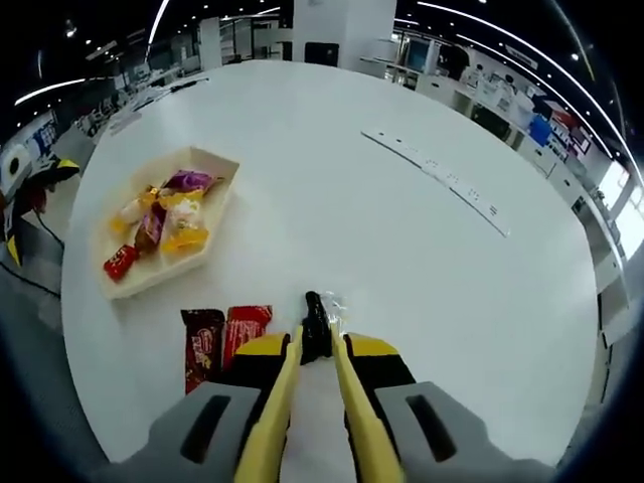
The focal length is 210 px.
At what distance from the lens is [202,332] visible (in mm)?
132

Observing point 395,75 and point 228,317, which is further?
point 395,75

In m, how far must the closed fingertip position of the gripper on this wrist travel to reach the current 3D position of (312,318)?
0.03

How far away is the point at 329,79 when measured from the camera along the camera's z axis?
0.62 metres

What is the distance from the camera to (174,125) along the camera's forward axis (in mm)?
378

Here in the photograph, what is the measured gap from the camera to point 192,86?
0.70m

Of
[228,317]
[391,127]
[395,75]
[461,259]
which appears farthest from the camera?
[395,75]

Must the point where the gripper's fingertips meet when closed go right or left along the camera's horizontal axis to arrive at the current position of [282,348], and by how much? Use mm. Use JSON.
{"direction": "left", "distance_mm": 27}

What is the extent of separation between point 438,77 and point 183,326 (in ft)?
8.00

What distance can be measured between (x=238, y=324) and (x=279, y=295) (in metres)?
0.04

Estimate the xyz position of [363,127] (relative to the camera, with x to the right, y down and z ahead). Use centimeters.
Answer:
(8.4, -21.9, 35.7)

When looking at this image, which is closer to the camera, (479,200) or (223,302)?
(223,302)

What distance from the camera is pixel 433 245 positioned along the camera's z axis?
205 mm

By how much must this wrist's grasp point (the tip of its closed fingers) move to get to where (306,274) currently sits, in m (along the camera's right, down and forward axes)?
(-0.023, -0.029, 0.052)

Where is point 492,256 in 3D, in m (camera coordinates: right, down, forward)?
(0.215, 0.017, 0.200)

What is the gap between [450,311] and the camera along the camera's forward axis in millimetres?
162

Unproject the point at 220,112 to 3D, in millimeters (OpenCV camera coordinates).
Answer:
(-237, -313, 401)

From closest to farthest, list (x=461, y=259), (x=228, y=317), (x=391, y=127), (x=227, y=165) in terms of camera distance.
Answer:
(x=228, y=317) < (x=461, y=259) < (x=227, y=165) < (x=391, y=127)

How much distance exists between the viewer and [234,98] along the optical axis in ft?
1.54

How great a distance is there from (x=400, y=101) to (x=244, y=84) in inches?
21.82

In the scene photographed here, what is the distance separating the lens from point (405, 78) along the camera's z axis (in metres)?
2.42

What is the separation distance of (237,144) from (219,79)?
801mm

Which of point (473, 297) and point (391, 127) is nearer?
point (473, 297)

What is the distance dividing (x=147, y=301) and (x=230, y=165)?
171mm

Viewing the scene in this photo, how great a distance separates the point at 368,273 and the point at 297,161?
0.18 metres

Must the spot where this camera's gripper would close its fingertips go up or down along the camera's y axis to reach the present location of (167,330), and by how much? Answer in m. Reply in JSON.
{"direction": "down", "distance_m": 0.021}

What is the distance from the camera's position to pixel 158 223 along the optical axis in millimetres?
175
